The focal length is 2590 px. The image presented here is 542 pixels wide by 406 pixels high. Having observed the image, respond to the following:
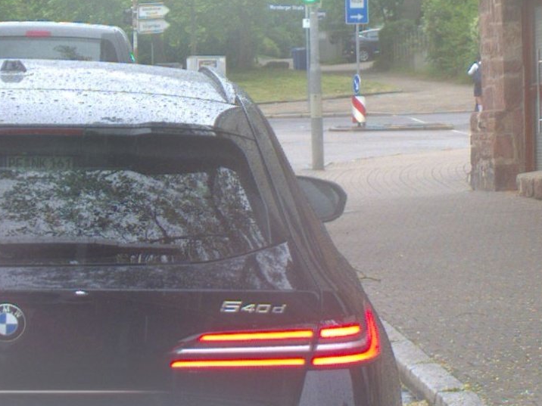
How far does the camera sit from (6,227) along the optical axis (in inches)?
216

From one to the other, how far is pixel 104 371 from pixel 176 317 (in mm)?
190

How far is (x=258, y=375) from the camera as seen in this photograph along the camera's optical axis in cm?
551

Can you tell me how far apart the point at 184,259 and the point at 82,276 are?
0.25 metres

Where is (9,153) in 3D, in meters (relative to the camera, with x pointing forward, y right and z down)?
(5.54, -0.56, -0.11)

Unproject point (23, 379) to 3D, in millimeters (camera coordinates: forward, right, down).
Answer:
(5449, -521, 369)

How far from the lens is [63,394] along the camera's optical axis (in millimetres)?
5430

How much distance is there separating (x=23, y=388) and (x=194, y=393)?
0.36m

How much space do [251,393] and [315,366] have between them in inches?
5.9

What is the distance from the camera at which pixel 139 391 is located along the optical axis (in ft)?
18.0

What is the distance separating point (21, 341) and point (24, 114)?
0.47 m

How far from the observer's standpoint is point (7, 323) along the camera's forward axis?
546 centimetres

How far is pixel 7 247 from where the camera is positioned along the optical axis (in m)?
5.46

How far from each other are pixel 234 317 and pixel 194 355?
4.8 inches

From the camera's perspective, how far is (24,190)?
17.9 feet

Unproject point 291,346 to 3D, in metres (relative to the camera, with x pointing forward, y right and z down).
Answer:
(5.49, 0.04, 0.30)

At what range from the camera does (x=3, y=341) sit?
5.44 m

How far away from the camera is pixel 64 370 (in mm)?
5443
